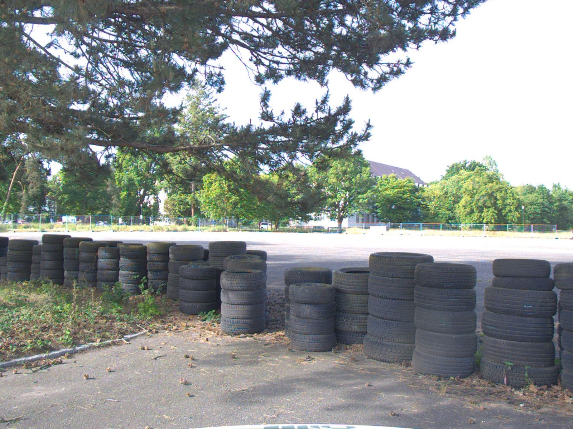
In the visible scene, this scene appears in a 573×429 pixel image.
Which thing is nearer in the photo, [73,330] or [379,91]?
[73,330]

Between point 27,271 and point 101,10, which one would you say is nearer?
point 101,10

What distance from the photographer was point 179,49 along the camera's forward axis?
3.69m

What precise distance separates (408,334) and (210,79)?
7032mm

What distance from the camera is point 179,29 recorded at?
3.69 m

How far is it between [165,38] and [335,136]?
23.7 ft

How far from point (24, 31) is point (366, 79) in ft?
18.3

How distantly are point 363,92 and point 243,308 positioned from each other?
3.99 meters

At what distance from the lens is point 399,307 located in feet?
21.2

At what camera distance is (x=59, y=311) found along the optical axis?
784 centimetres

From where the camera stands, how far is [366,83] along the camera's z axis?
9.18 metres

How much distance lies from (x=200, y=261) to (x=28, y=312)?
364 cm

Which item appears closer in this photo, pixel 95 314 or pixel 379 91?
pixel 95 314

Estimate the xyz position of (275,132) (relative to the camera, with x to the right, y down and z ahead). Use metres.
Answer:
(-0.19, -1.45, 10.65)

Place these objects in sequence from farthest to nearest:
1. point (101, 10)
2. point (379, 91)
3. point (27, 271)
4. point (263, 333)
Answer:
point (27, 271) → point (379, 91) → point (263, 333) → point (101, 10)

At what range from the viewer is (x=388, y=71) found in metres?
9.16

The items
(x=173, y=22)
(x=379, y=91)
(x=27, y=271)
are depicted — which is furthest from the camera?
(x=27, y=271)

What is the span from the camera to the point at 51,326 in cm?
706

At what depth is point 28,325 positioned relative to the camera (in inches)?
277

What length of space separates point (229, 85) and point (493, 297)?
7.71 metres

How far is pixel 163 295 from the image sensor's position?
11219mm

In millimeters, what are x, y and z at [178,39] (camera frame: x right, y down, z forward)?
(-698, -1083, 3736)

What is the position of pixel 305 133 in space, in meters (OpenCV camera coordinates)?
(0.37, -1.50, 11.19)
